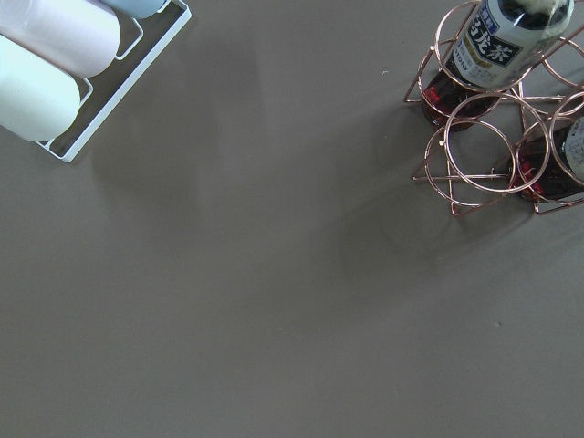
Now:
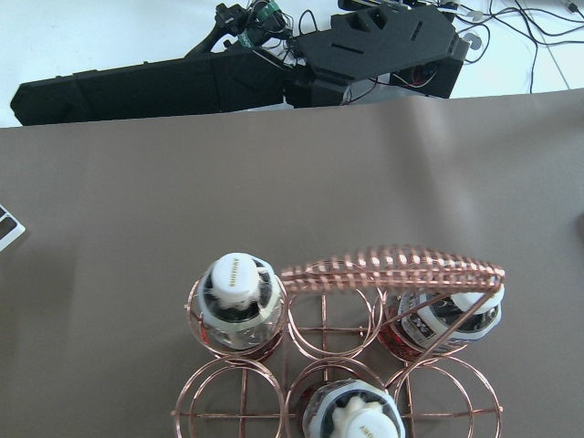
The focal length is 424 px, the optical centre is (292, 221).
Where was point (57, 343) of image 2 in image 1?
[254, 124]
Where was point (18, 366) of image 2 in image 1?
[223, 146]
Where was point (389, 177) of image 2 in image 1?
out of view
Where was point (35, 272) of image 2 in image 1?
[213, 57]
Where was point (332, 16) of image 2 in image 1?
out of view
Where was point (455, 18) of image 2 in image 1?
out of view
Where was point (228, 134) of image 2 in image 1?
out of view
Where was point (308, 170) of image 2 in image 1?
out of view
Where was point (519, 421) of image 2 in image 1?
out of view
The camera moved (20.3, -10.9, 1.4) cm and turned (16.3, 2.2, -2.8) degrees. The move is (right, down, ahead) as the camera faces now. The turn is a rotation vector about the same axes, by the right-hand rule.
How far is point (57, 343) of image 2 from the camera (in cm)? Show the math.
In image 1: (254, 124)
Lens distortion: small
With the camera's turn undone = (254, 124) rotated by (-16.3, -2.2, 2.8) degrees = (240, 244)
Parallax in x = 240 - 57 = 183 px
Pixels from centre = 240 - 292 = -52 px
Depth = (focal length * move right - pixels from centre * move ahead) / parallax = (424 * 20.3 - (-52) * 1.4) / 183 = (8607.2 - (-72.8)) / 183 = 8680 / 183 = 47.4 cm
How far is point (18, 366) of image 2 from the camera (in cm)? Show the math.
In image 1: (223, 146)
Lens distortion: small
With the camera's turn undone = (223, 146) rotated by (-16.3, -2.2, 2.8) degrees = (208, 264)
Parallax in x = 208 - 18 = 190 px
Pixels from centre = 208 - 292 = -84 px
Depth = (focal length * move right - pixels from centre * move ahead) / parallax = (424 * 20.3 - (-84) * 1.4) / 190 = (8607.2 - (-117.6)) / 190 = 8724.8 / 190 = 45.9 cm
